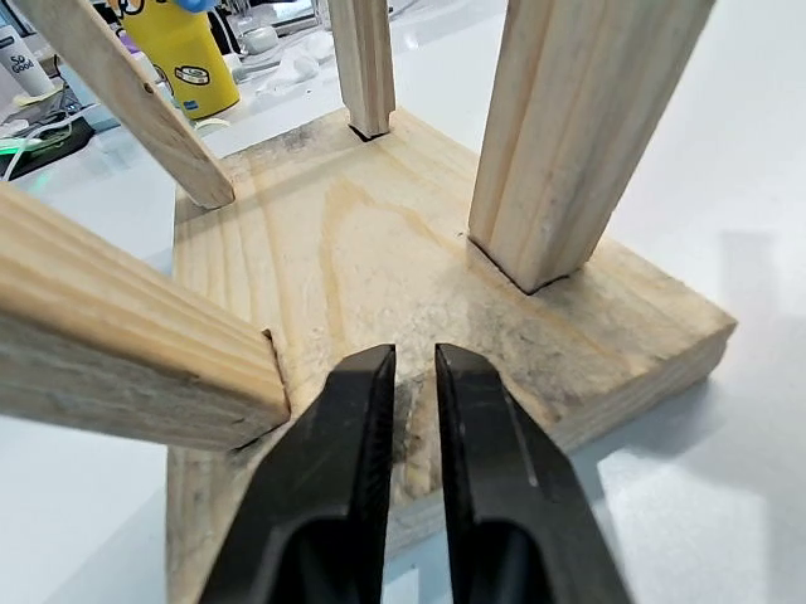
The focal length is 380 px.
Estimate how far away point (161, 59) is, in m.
0.395
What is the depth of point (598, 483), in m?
0.101
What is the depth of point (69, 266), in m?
0.067
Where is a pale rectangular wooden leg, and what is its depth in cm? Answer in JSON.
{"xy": [588, 72], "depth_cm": 7.8}
